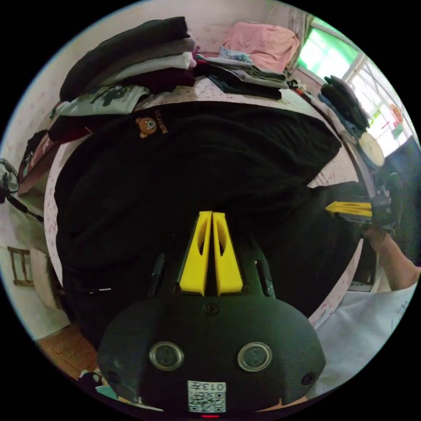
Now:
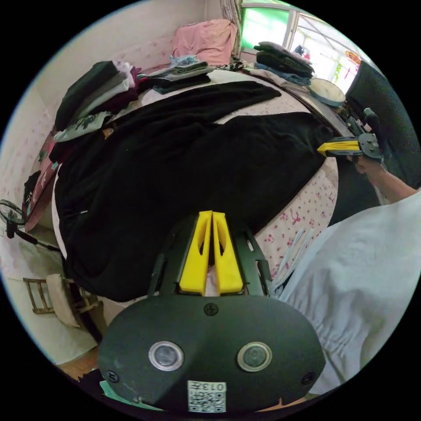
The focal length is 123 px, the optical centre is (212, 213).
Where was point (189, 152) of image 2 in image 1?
[282, 239]
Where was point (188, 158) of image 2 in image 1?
[280, 249]
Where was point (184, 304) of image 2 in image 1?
on the gripper
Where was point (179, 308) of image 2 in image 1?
on the gripper
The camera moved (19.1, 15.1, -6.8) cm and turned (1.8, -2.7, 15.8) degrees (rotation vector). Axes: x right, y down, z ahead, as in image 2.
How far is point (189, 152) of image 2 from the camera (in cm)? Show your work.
Match in image 1: (282, 239)
Lens distortion: too large to triangulate
Estimated depth ~ 25.4 cm
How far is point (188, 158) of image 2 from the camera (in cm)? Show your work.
Match in image 1: (280, 249)
Lens distortion: too large to triangulate
Estimated depth ~ 25.0 cm
